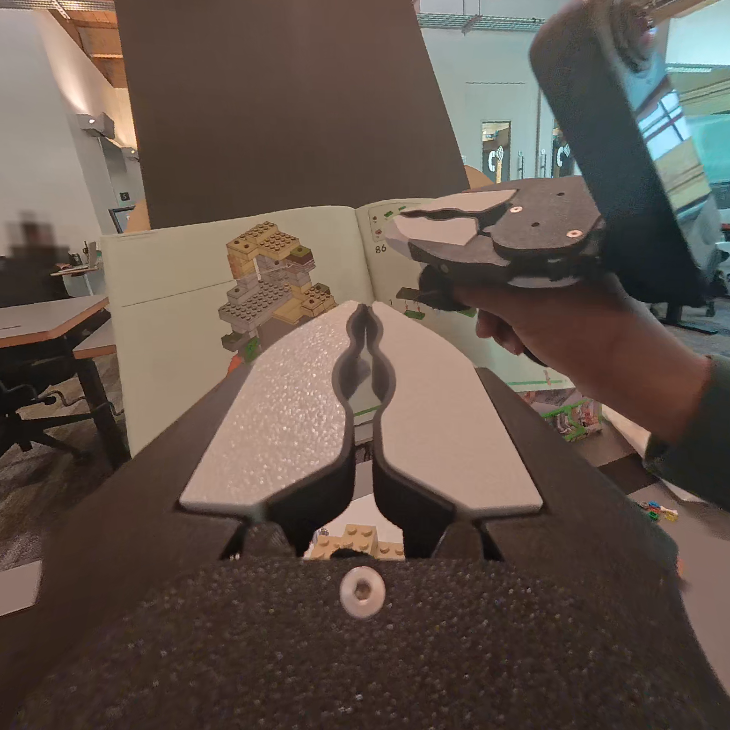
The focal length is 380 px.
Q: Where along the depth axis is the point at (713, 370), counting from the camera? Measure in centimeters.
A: 16.9 cm
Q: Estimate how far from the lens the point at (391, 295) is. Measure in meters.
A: 0.306 m
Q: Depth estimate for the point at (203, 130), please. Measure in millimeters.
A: 295 mm
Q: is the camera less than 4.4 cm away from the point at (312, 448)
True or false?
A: false
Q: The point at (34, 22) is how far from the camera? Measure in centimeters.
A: 300.9 cm
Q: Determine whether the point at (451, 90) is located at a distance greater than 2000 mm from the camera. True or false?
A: true
